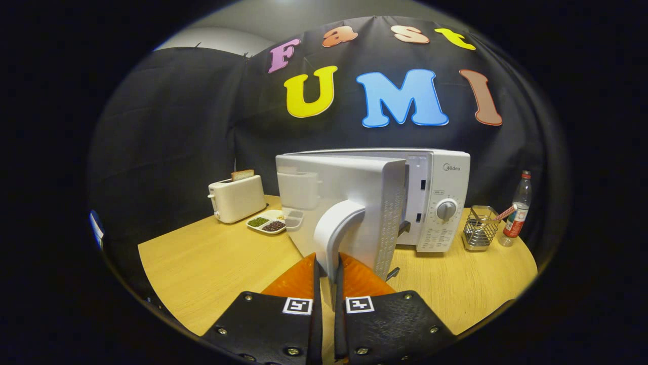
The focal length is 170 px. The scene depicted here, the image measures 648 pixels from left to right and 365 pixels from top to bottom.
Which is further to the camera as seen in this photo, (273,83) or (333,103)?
(273,83)

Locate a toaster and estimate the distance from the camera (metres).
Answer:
[236,199], 0.539 metres

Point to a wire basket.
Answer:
[479, 229]

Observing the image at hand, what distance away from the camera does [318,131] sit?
0.701m

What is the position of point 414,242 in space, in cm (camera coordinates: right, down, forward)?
(19.1, 13.5, 31.6)

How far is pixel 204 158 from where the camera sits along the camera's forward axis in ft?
2.533

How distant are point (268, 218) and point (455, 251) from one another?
0.590 m

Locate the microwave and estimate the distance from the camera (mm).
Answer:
(435, 197), 256 mm

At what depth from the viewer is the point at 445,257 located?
26.8 centimetres

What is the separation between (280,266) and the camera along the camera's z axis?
12.21 inches

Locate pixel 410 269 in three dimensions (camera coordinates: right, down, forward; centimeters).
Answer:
(16.3, 18.4, 26.4)

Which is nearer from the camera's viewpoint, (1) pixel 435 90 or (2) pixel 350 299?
(2) pixel 350 299

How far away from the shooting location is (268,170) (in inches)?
34.69

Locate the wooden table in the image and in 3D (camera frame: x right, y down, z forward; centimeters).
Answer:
(212, 269), at (-27.4, 21.9, 27.5)

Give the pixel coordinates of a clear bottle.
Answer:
[521,212]

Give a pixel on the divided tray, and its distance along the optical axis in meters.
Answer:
(268, 222), 0.518 meters

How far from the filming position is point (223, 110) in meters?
0.807

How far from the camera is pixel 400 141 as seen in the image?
554 millimetres

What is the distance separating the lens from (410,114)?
50.1 cm

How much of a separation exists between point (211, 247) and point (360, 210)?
18.83 inches

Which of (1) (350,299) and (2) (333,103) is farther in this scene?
(2) (333,103)

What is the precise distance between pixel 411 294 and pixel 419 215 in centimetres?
27.5

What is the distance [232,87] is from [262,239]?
1159 millimetres
